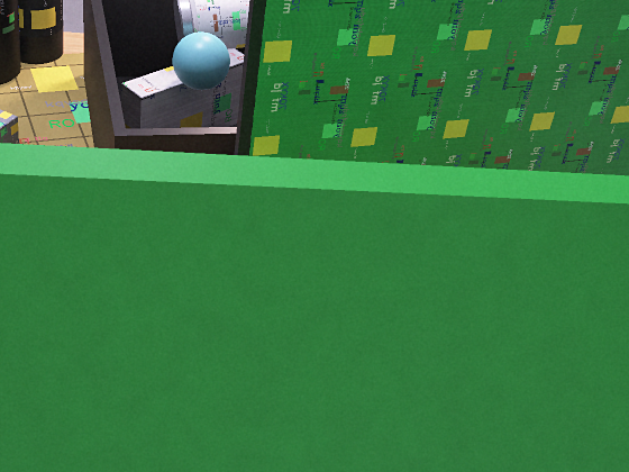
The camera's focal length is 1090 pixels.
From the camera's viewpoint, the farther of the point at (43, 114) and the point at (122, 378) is the point at (43, 114).
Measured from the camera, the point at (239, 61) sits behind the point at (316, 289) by 0.89 m.
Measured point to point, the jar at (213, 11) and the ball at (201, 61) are 0.10 m apart.
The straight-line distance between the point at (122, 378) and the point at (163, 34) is 1.02 m.
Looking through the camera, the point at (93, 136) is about 1.33 m away.
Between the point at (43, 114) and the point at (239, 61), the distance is 0.26 m.
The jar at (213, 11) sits 1.31 m from the camera.
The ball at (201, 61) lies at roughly 1.24 m from the camera.
